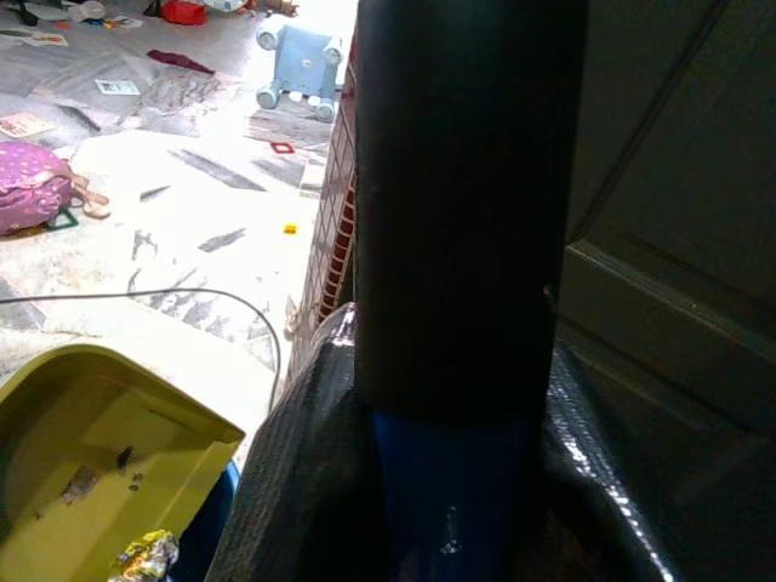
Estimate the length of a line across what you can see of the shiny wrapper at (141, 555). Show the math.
Actual span: about 6.0 cm
Endpoints: (118, 555), (177, 555)
Span in the image = 177 - 118 = 59 px
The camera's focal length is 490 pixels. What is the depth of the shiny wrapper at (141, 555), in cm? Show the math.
Depth = focal length * actual span / span in the image = 490 * 6.0 / 59 = 49.8 cm
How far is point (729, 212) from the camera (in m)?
0.417
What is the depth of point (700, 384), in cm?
49.2
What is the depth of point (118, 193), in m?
1.348
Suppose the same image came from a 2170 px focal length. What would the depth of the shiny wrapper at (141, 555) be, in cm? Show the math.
Depth = focal length * actual span / span in the image = 2170 * 6.0 / 59 = 220.7 cm
